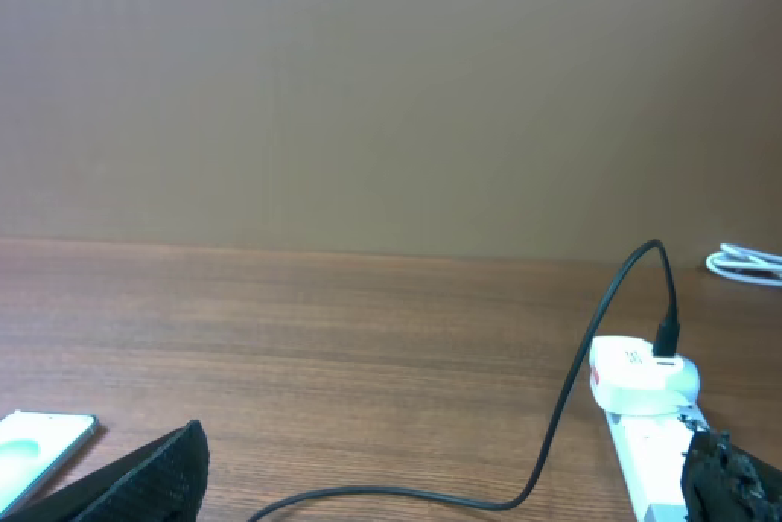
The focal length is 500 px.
<question>wrist cam: the phone above or below the jaws' center line, how far
A. down 168 mm
B. up 168 mm</question>
<answer>A</answer>
<question>In image terms, is the phone left of the end effector?
A. No
B. Yes</question>
<answer>B</answer>
<question>What's the remaining forward stroke to the phone?
A. 165 mm
B. 108 mm</question>
<answer>A</answer>
